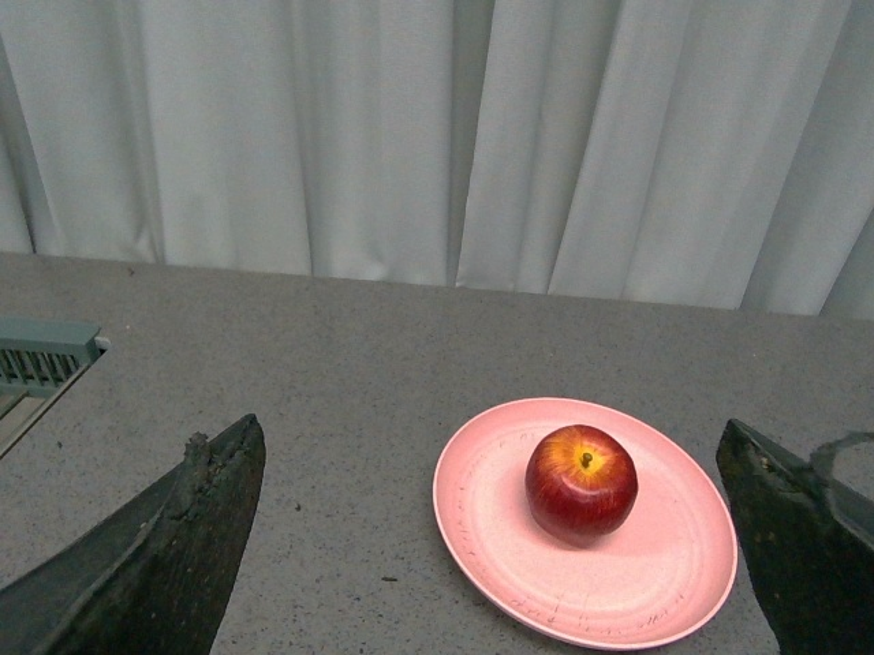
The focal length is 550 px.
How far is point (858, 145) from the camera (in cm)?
62.8
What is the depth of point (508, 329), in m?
0.665
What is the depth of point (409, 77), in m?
0.609
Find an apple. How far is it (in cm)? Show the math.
Pixel: (581, 474)
Edge pixels: (554, 535), (606, 432)
Apparent size = sqrt((606 - 554)^2 + (535 - 432)^2) = 115 px
True size: about 8.4 cm
Depth = focal length * true size / apparent size = 550 * 8.4 / 115 = 40.2 cm
